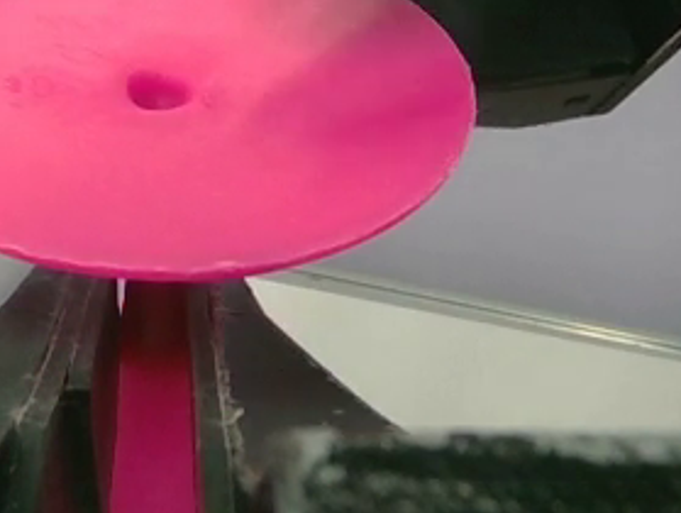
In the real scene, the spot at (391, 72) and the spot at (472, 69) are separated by 5.3 cm, point to point.
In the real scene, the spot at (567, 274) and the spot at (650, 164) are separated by 12.3 cm, point to point.
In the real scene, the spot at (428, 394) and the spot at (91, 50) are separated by 65.0 cm, point to point.
